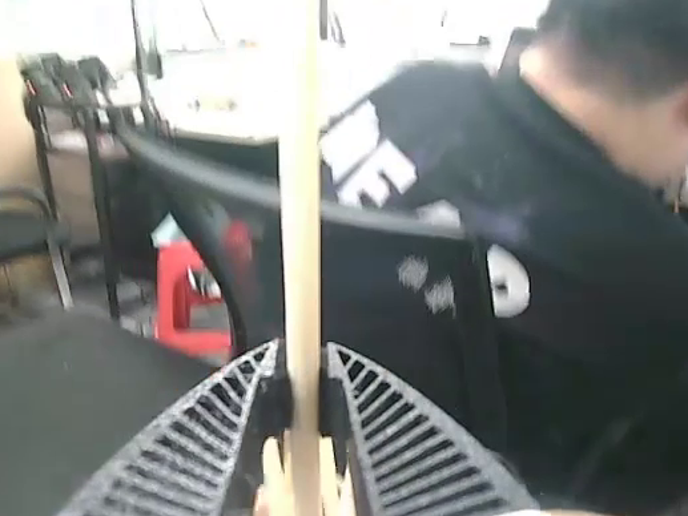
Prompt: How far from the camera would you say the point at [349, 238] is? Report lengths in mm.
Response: Approx. 454 mm.

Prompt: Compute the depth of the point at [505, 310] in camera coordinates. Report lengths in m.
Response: Approx. 0.461 m.

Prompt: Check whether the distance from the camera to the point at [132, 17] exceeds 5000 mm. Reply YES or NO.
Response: NO.

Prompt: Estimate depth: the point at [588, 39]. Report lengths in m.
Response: Approx. 0.423 m.

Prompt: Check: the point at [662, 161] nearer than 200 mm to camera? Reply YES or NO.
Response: NO.

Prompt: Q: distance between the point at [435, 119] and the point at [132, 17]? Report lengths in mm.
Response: Approx. 2218 mm.

